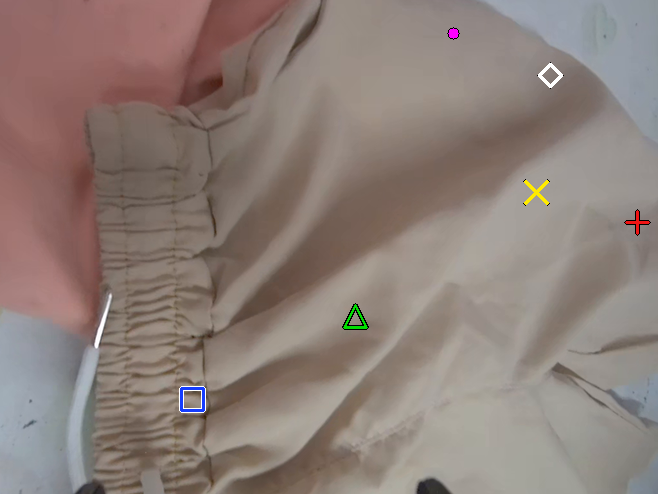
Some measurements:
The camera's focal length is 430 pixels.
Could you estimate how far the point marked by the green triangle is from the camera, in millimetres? The distance from the camera to the point marked by the green triangle is 194mm.
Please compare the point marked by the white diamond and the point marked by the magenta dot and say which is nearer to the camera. Checking the point marked by the white diamond against the point marked by the magenta dot, the one with less depth is the point marked by the magenta dot.
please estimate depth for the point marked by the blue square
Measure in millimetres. The distance between the camera and the point marked by the blue square comes out to 155mm.
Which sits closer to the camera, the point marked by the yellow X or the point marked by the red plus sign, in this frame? From the camera's viewpoint, the closer of the point marked by the yellow X and the point marked by the red plus sign is the point marked by the yellow X.
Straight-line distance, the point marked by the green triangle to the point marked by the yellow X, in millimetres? As the crow flies, the point marked by the green triangle to the point marked by the yellow X is 141mm.
